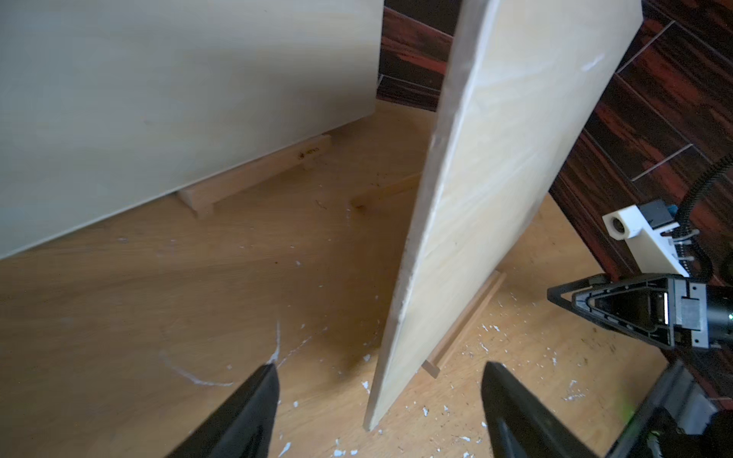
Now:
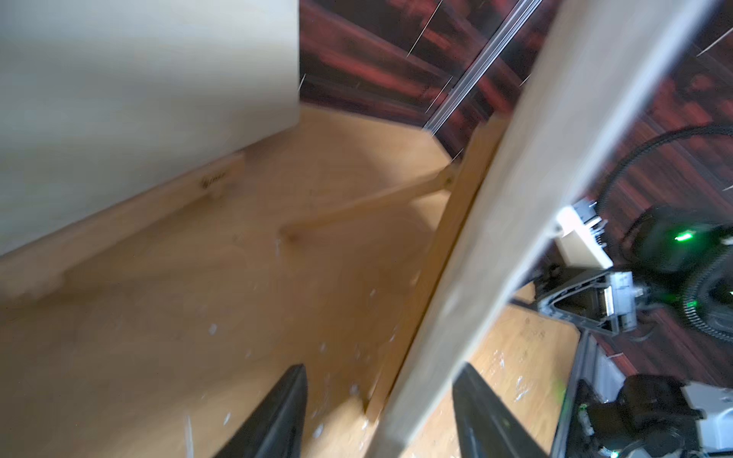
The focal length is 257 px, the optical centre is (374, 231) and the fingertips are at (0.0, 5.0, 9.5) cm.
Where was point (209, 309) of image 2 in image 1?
[296, 249]
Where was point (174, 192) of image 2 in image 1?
[282, 158]
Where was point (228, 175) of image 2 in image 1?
[318, 150]
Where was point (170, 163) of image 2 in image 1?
[281, 137]
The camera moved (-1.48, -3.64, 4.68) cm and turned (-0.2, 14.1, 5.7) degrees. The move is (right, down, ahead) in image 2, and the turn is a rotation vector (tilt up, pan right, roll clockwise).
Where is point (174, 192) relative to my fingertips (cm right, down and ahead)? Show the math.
Same point in image 1: (282, 158)
Lens distortion: small, but non-square pixels can throw off triangulation
Depth by eye ≈ 23.0 cm
Right of the camera ≈ -18.0 cm
Down from the camera ≈ -3.3 cm
Offset = (right, down, depth) − fingertips = (-18.0, -3.3, 23.0) − (0.0, 5.0, 9.5) = (-18.0, -8.3, 13.5) cm
Is that point where the fingertips would close? no
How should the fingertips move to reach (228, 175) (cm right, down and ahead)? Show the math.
Same point in image 1: (318, 150)
Lens distortion: small, but non-square pixels can throw off triangulation
Depth by eye ≈ 28.0 cm
Right of the camera ≈ -16.0 cm
Down from the camera ≈ -5.7 cm
Offset = (right, down, depth) − fingertips = (-16.0, -5.7, 28.0) − (0.0, 5.0, 9.5) = (-16.0, -10.7, 18.5) cm
Is that point where the fingertips would close? no
